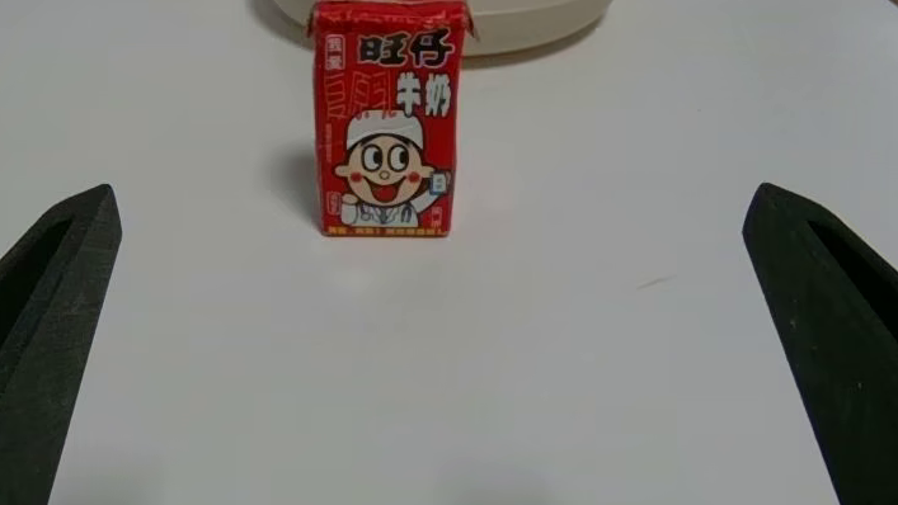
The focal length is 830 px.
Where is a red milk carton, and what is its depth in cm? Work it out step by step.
Position in the image: (388, 27)
Edge pixels: (315, 109), (456, 109)
Apparent size = 456 - 315 = 141 px
Physical size: about 4.8 cm
Distance from the camera = focal length * physical size / apparent size = 830 * 4.8 / 141 = 28.3 cm
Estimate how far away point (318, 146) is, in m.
0.295
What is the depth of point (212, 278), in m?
0.300
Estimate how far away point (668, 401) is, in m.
0.254
